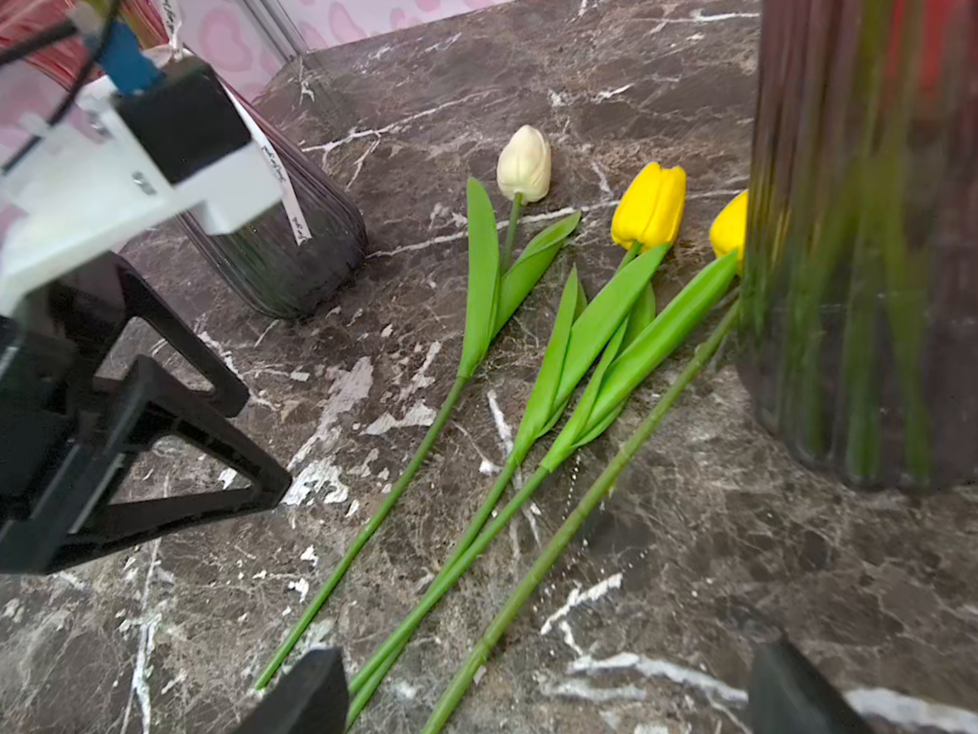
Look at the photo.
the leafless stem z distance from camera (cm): 22.9
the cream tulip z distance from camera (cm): 35.4
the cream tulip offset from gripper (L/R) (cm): left by 1.1
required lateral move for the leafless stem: right
